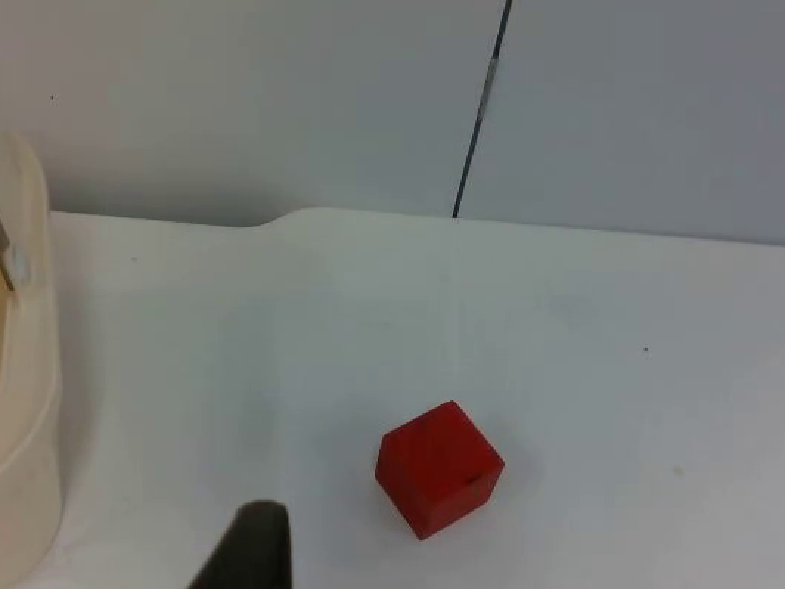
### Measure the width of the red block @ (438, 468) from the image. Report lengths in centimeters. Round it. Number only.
7

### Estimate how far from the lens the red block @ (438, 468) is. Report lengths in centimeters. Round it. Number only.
50

